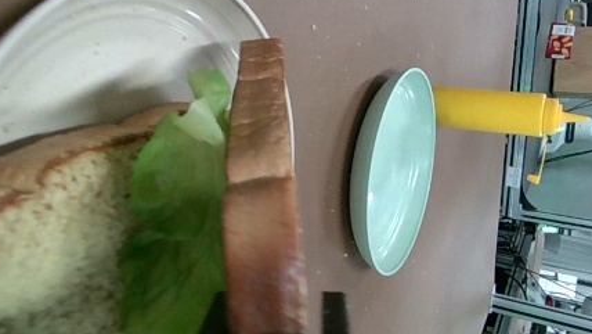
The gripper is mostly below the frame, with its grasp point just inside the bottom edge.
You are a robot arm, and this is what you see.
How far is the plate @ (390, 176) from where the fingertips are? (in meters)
0.407
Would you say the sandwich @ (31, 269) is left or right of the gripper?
left
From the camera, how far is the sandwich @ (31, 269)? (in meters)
0.154
